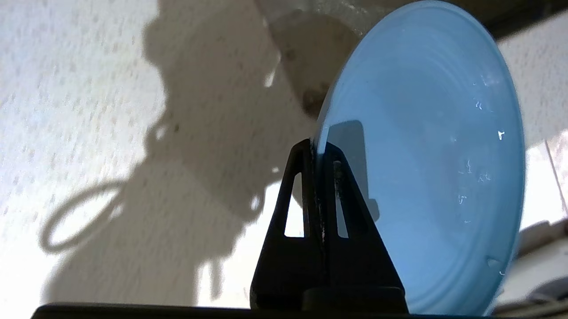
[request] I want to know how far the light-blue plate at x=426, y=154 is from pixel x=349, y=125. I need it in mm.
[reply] 60 mm
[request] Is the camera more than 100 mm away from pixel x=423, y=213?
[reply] yes
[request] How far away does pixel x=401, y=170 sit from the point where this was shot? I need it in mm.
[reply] 156 mm
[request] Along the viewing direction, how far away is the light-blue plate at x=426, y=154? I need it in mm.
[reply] 164 mm
